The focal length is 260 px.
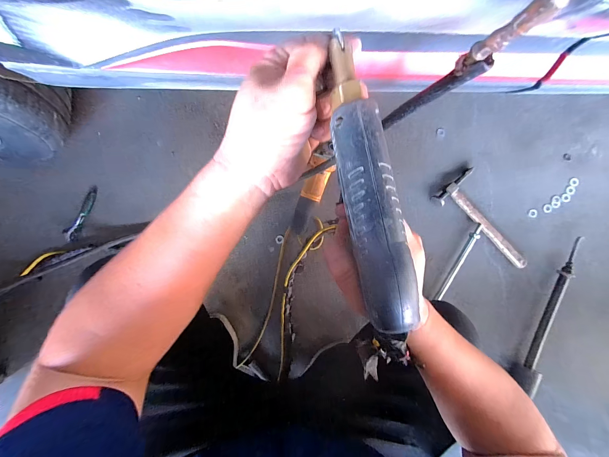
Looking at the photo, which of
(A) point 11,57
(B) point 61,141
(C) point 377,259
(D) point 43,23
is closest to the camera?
(C) point 377,259

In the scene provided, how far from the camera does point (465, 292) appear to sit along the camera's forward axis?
27.80 inches

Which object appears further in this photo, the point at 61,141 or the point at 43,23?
the point at 61,141

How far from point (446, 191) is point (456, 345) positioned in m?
0.537

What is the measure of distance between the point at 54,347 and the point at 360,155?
0.280 m

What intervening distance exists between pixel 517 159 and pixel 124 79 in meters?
0.931

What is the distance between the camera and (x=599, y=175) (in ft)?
2.378

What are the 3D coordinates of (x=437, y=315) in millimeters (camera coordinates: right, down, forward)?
(147, 97, 284)

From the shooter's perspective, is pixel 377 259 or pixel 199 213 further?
pixel 199 213

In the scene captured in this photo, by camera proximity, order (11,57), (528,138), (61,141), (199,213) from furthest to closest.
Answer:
1. (528,138)
2. (61,141)
3. (11,57)
4. (199,213)

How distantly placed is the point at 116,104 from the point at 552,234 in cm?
127.1

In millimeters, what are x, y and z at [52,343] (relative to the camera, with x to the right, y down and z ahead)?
(-204, 93, 206)

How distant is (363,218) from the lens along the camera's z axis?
0.581 feet

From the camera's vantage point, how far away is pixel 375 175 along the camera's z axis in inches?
6.88

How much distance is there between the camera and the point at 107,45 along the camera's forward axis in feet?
0.951

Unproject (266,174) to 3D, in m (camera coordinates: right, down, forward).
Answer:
(-0.030, -0.043, 0.202)

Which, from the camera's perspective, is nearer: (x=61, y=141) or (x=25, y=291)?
(x=61, y=141)

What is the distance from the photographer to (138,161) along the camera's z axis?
76.6 cm

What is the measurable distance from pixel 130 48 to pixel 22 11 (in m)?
0.084

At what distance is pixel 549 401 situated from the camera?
2.368 ft

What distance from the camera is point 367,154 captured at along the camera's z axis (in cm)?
17.5

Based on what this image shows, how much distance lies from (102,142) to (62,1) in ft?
2.072

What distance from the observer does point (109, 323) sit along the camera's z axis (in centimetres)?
20.0
